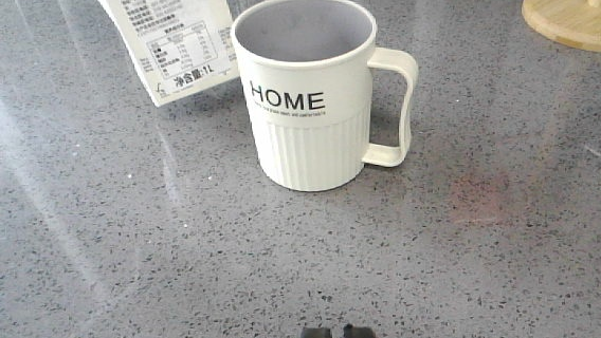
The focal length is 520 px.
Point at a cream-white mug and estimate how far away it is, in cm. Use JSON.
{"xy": [312, 89], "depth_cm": 28.5}
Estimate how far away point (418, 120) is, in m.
0.397
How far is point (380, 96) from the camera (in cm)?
41.8
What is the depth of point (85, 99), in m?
0.412
